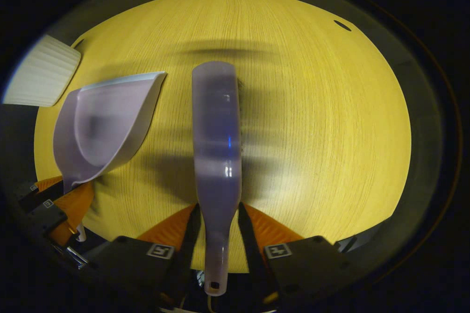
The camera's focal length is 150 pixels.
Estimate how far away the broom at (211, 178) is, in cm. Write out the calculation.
True span ≈ 3.5 cm
Edges: (195, 179), (241, 178)
Apparent span = √((241 − 195)² + (179 − 178)²) = 46 px
Distance from the camera = focal length × true span ÷ apparent span = 150 × 3.5 ÷ 46 = 11.4 cm
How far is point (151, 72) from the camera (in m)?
0.139
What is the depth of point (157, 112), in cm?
14.1
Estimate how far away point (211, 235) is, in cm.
10.8
